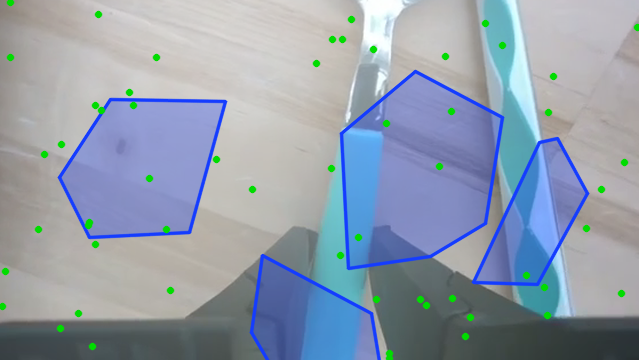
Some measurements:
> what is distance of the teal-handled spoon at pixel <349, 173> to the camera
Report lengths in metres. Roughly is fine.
0.09 metres
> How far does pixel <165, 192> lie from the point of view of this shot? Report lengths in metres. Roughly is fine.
0.10 metres
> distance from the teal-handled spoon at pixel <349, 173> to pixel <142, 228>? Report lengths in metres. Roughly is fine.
0.06 metres
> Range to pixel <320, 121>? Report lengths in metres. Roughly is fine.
0.10 metres
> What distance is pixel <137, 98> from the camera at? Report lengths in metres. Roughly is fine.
0.10 metres
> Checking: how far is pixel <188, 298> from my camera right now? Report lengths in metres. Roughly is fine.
0.11 metres
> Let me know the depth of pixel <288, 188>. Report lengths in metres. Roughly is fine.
0.10 metres
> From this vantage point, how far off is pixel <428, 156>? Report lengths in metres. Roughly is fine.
0.10 metres
